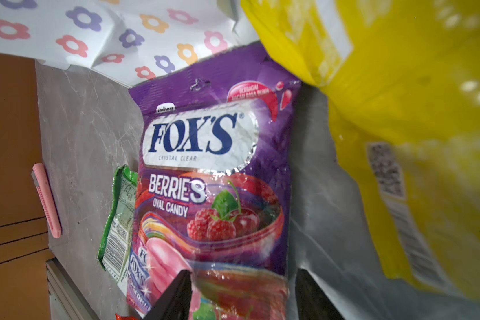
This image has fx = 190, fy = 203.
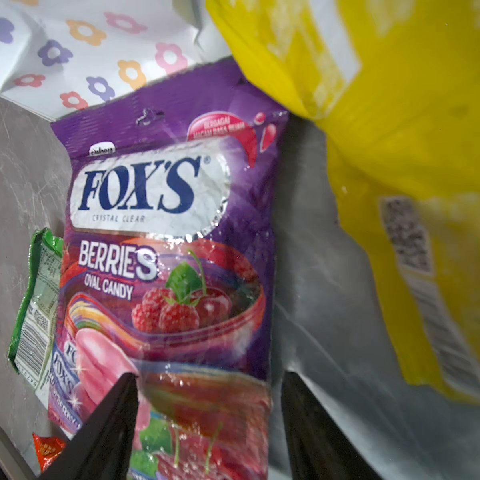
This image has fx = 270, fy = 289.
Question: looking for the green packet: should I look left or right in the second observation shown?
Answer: left

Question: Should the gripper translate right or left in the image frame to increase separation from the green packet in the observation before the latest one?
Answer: right

